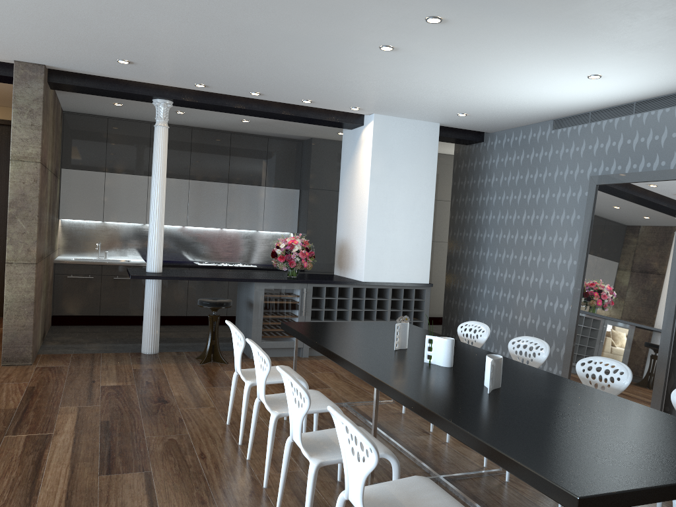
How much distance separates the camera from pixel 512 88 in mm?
5588

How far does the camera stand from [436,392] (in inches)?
120

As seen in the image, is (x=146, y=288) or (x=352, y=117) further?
(x=352, y=117)

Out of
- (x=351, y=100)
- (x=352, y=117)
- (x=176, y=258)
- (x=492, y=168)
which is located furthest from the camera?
(x=176, y=258)

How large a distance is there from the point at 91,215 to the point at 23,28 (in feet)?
13.6

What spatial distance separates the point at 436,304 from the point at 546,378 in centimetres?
676

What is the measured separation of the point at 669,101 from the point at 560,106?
39.8 inches

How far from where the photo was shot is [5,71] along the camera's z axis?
592 cm

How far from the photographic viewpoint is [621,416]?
281cm

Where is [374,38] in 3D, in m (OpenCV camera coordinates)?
(0.28, -1.61, 4.40)

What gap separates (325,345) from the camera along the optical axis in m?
4.10

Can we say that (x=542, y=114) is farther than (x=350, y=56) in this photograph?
Yes

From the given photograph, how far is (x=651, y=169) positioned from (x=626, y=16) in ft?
7.67

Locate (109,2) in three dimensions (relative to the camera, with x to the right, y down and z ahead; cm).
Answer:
(-157, -172, 401)

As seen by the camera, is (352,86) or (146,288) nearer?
(352,86)

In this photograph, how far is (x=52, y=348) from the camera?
6.69 m

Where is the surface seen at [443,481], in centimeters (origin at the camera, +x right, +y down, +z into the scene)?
(66, 142, 365)

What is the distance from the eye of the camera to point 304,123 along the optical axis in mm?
7499

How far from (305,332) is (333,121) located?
3503 mm

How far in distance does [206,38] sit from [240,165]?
4.64m

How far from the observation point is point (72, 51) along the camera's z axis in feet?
17.2

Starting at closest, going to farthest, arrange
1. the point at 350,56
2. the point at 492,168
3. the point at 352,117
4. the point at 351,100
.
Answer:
the point at 350,56 < the point at 351,100 < the point at 352,117 < the point at 492,168

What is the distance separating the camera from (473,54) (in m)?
4.63
